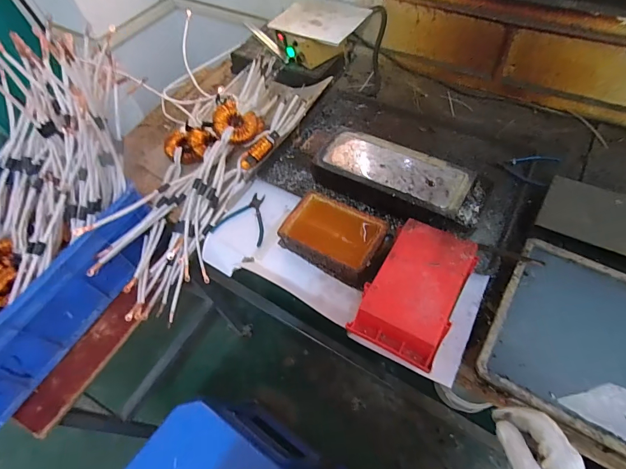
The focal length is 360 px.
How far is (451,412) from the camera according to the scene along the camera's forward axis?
1100mm

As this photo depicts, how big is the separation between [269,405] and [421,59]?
4.416ft

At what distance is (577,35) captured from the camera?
815 mm

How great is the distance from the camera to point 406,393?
1187mm

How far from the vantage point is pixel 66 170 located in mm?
865

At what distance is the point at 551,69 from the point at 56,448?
201.7 cm

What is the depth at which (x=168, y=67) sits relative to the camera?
5.408 ft

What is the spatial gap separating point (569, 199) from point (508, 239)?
0.472ft

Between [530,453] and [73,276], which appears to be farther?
[73,276]

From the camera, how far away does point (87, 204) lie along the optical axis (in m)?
0.824

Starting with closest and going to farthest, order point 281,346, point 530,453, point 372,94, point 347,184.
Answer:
1. point 530,453
2. point 347,184
3. point 372,94
4. point 281,346

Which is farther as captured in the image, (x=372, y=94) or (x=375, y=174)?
(x=372, y=94)

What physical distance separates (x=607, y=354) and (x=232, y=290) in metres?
1.198

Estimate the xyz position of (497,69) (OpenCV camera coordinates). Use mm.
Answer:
(533, -475, 991)

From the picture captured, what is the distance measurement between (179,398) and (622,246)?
1492 mm

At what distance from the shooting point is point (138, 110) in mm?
1643

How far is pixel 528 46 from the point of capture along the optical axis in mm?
904

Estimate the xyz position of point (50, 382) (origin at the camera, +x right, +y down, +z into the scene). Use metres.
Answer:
(-0.578, 0.329, 0.833)

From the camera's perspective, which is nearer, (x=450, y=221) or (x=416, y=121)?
(x=450, y=221)

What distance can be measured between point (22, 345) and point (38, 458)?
90.5 cm

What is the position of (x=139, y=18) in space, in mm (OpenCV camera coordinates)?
(-697, -876, 1498)

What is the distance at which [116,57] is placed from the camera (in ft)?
4.960

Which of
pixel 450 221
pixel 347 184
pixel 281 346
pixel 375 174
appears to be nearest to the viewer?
pixel 450 221
